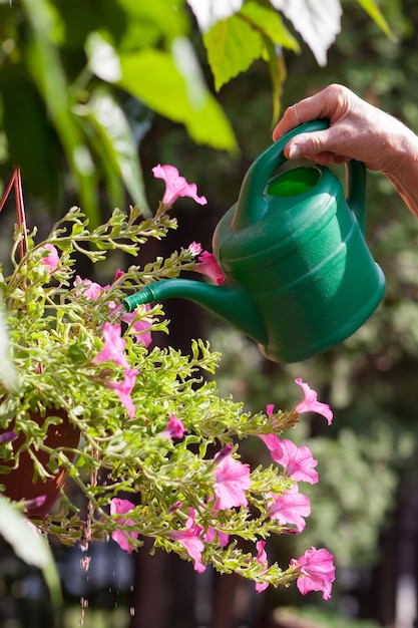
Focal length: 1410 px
the spot at pixel (30, 146) depth (meters): 0.7
viewer distance to the green watering can at (289, 257) (meters): 1.3
the watering can spout at (210, 301) depth from viewpoint (meters): 1.3
the spot at pixel (240, 38) vs the spot at pixel (417, 185) closest: spot at pixel (240, 38)
the spot at pixel (30, 146) ↔ the watering can spout at (210, 301) distance (meters): 0.6
